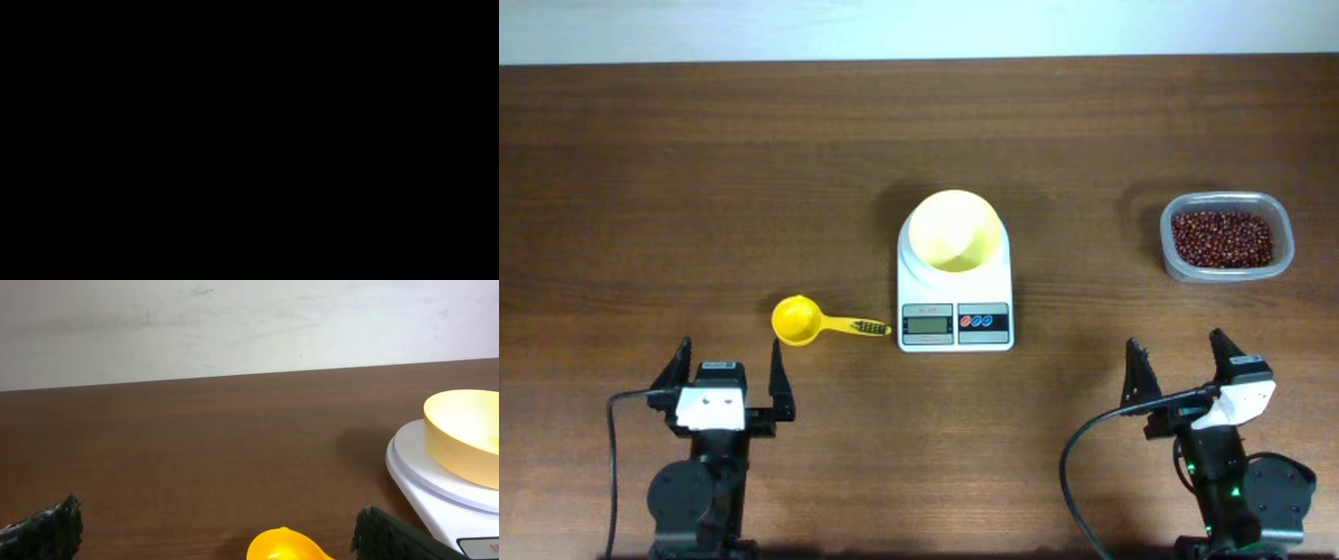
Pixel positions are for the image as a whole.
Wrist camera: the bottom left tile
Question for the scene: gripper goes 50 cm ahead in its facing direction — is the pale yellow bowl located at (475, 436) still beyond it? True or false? False
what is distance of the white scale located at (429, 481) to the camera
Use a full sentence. From the viewpoint of this photo, the white scale located at (429, 481) is 27.9 cm away.
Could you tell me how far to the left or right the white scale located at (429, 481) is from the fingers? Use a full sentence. To be in line with the white scale located at (429, 481), the fingertips should slide 19.6 cm right.
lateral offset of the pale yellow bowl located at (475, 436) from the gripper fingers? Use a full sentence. I need to move sideways to line up with the pale yellow bowl located at (475, 436), and the move is 27.1 cm right.
